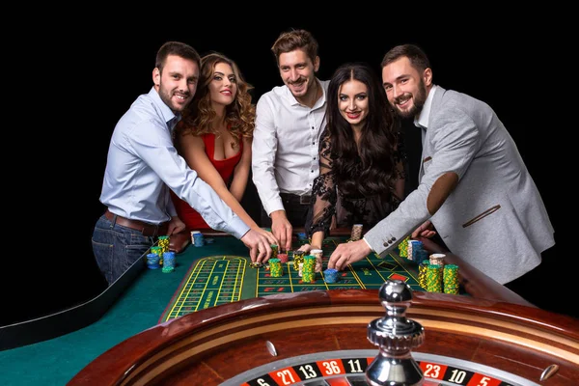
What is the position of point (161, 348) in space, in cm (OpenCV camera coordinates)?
(-33, 40, 130)

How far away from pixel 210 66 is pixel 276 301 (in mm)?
2905

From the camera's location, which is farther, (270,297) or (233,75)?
(233,75)

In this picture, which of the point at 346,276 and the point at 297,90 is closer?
the point at 346,276

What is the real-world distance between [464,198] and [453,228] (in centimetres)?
21

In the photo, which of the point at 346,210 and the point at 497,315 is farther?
the point at 346,210

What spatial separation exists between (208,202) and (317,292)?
69.5 inches

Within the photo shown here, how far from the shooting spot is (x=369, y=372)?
1036 millimetres

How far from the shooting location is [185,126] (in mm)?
4121

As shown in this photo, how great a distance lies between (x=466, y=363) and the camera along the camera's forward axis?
138 centimetres

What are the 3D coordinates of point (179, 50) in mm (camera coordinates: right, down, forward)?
(-792, -1030, 3635)

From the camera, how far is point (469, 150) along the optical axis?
2891 mm

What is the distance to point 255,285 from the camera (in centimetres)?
253

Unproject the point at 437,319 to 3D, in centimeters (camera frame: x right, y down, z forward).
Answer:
(46, 39, 156)

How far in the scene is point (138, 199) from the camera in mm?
3684

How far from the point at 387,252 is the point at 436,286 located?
0.45 meters

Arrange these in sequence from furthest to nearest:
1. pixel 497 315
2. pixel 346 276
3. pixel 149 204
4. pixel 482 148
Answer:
pixel 149 204 → pixel 482 148 → pixel 346 276 → pixel 497 315

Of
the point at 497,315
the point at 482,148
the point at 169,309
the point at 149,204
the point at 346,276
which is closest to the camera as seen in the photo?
the point at 497,315

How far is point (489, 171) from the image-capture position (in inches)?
124

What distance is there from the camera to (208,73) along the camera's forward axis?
4.05 metres

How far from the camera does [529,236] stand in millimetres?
3314

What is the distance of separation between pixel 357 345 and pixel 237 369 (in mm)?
364

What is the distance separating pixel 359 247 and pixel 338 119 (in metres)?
1.33
